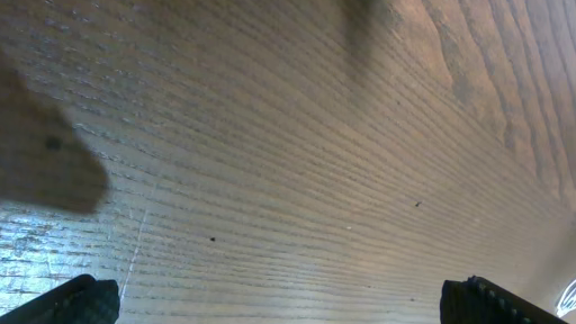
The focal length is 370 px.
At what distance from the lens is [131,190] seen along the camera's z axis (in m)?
0.11

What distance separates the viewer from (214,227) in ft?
0.45

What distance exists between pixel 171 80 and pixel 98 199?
0.135 feet

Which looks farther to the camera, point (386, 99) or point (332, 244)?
point (332, 244)

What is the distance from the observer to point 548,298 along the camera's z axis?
0.62 metres

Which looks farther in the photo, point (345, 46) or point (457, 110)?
point (457, 110)

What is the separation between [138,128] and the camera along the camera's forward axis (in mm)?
104

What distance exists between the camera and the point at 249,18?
10.9cm

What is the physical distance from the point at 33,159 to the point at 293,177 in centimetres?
8.8

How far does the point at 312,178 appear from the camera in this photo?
0.507 ft

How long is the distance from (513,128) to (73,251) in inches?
10.19

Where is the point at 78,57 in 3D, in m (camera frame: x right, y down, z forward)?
(-0.051, -0.025, 0.088)

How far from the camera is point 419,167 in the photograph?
0.20 meters

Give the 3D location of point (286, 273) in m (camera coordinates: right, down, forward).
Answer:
(-0.001, 0.053, 0.173)

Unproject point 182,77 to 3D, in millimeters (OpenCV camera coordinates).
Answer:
(-30, -24, 105)

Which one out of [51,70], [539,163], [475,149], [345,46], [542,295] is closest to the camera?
[51,70]

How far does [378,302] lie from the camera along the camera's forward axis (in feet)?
0.80

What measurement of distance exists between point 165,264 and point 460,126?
0.17m

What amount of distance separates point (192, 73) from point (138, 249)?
6.1cm

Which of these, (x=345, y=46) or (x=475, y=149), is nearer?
(x=345, y=46)

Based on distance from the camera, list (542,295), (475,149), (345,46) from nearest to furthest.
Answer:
(345,46) → (475,149) → (542,295)

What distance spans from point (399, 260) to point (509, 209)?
138 millimetres

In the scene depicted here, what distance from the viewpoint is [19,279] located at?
0.10 m
